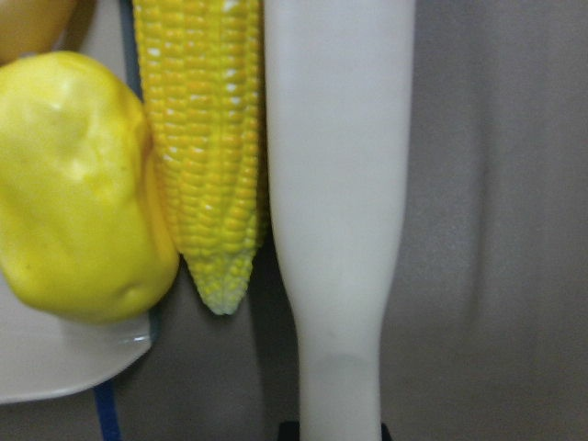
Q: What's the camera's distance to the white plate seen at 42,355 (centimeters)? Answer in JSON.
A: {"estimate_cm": 20.2}
